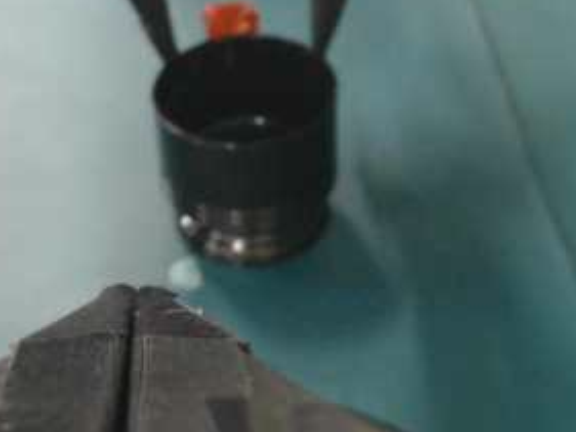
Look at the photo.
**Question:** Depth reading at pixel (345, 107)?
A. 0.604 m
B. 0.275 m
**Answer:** A

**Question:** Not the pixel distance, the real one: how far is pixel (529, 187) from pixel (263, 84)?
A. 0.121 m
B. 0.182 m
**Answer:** A

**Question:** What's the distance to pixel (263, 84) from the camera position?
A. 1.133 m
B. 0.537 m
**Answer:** B

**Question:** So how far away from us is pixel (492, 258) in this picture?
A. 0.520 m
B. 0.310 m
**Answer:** A

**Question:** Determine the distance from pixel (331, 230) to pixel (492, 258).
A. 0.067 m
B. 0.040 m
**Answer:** A

